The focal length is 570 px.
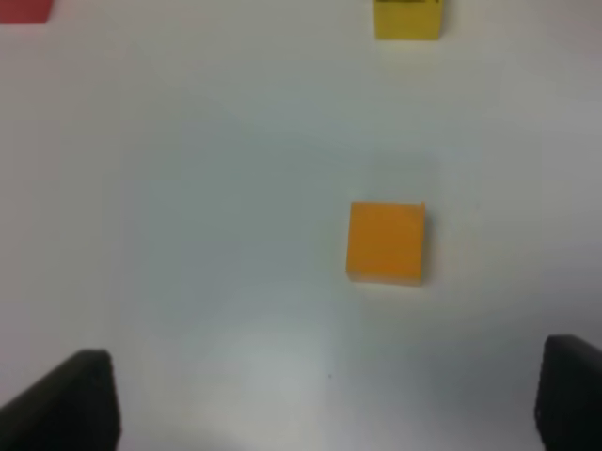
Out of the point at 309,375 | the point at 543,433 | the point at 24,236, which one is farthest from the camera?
the point at 24,236

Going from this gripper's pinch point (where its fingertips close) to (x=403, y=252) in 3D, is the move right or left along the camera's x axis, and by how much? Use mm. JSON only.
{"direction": "right", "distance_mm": 51}

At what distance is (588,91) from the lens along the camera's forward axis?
354 mm

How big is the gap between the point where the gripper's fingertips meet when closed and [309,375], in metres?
0.22

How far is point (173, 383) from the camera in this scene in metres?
0.34

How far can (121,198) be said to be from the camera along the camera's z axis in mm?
378

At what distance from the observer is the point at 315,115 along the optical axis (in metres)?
0.38

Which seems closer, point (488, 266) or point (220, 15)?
point (488, 266)

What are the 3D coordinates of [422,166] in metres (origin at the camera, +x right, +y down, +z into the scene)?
(0.074, -0.037, 0.356)

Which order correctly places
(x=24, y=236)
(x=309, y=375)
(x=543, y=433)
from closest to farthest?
(x=543, y=433) < (x=309, y=375) < (x=24, y=236)

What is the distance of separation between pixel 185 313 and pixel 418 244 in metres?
0.15

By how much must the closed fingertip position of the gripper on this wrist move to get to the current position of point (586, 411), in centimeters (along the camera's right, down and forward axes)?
(4.7, 0.2, -1.9)

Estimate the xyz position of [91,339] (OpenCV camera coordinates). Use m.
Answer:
(-0.130, 0.070, 0.355)

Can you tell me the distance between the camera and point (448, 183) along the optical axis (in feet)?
1.15

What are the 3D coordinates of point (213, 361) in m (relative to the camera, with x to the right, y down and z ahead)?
(-0.053, 0.080, 0.341)

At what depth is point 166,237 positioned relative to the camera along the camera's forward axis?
36.6 centimetres

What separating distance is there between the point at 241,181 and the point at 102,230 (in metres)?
0.10

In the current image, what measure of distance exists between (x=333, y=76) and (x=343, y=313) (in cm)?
15.7

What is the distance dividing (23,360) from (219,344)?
0.12 meters

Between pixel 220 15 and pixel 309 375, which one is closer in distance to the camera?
pixel 309 375

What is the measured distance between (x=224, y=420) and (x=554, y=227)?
0.725ft

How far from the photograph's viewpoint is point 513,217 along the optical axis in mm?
339

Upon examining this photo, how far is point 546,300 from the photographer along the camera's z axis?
0.33m

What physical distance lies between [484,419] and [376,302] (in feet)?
0.28

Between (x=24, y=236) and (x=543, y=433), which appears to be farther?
(x=24, y=236)

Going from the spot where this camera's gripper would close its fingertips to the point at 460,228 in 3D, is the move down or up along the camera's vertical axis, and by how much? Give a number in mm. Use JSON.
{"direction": "up", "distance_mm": 28}

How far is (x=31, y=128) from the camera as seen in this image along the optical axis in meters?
0.40
